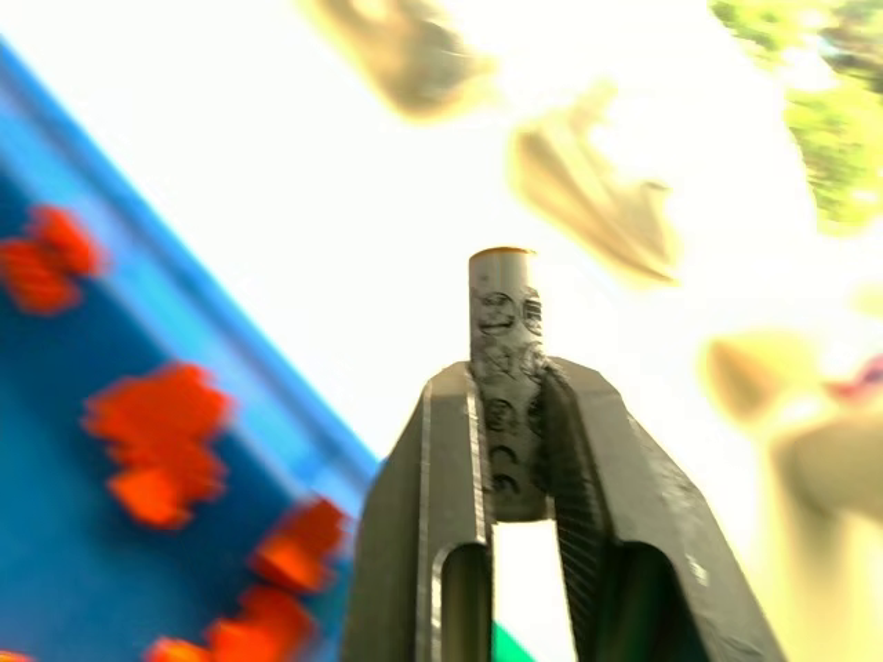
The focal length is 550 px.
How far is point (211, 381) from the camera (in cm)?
21.7
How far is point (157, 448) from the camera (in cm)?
20.0
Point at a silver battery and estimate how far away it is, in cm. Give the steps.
Position in the image: (507, 357)
Endpoints: (506, 247), (511, 520)
Size in the image = √((511 - 506)² + (520 - 247)²) = 273 px
Real size ≈ 4.7 cm
Depth = focal length · real size / size in the image = 550 · 4.7 / 273 = 9.5 cm
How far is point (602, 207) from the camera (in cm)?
39.6
